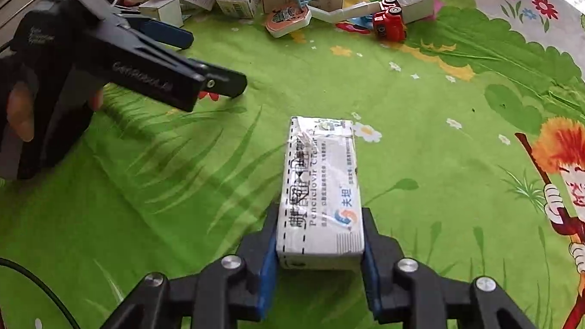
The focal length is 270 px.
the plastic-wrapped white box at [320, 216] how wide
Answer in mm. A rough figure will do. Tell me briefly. I'd estimate 32 mm.
